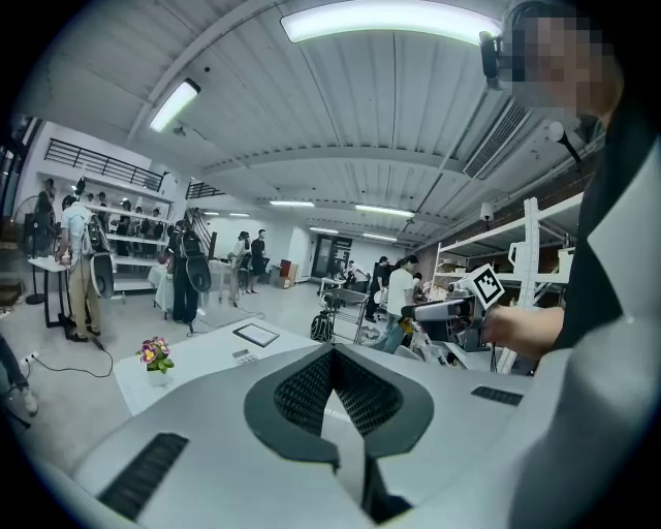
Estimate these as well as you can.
- How far into the scene is the surface at <356, 227>, counting from the camera?
[A] 9.15 metres
[B] 35.20 metres
[C] 17.94 metres
[D] 4.66 metres
- D
- Could you estimate how far the surface at <234, 184> is from the camera?
[A] 3.67 metres
[B] 10.10 metres
[C] 6.09 metres
- A
- Find which of the surface at <271, 277> and the surface at <394, 137> lies farther from the camera.
[A] the surface at <394, 137>
[B] the surface at <271, 277>
- B
- Who is nearer to the camera, the surface at <463, 195> or the surface at <383, 138>?
[A] the surface at <383, 138>
[B] the surface at <463, 195>
- A
- How far from the camera would you say the surface at <329, 124> is?
[A] 2.79 metres
[B] 1.57 metres
[C] 0.49 metres
[D] 0.88 metres
- B
